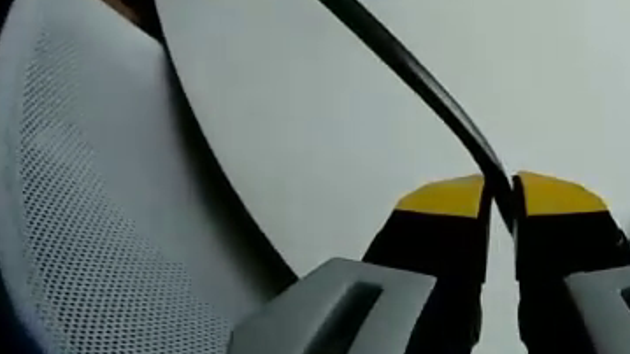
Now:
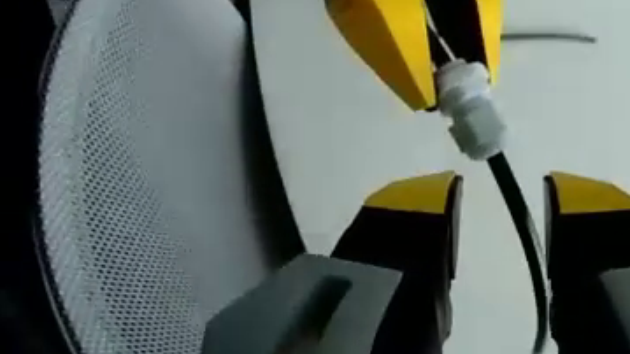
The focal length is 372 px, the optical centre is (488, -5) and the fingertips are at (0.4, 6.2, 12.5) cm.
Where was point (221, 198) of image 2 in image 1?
[173, 207]
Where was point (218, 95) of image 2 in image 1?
[150, 114]
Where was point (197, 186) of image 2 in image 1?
[144, 199]
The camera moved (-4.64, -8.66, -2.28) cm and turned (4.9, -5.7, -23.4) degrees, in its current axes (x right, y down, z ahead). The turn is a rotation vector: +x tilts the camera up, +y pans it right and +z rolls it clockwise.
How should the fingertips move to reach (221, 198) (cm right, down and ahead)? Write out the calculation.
Match in image 1: (173, 207)
Lens distortion: too large to triangulate
Estimated depth ≈ 18.7 cm
Right of the camera ≈ -19.3 cm
Down from the camera ≈ 14.7 cm
From the fingertips = (right, down, depth) - fingertips = (-19.3, 14.7, 18.7) - (0.4, 6.2, 12.5) = (-19.7, 8.5, 6.2) cm
Would the fingertips close on that exact spot? no
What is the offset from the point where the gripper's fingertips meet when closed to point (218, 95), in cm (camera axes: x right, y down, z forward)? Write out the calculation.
Match in image 1: (150, 114)
Lens distortion: too large to triangulate
Estimated depth ≈ 23.8 cm
Right of the camera ≈ -22.2 cm
Down from the camera ≈ 8.2 cm
From the fingertips = (right, down, depth) - fingertips = (-22.2, 8.2, 23.8) - (0.4, 6.2, 12.5) = (-22.6, 2.0, 11.3) cm
Would the fingertips close on that exact spot? no
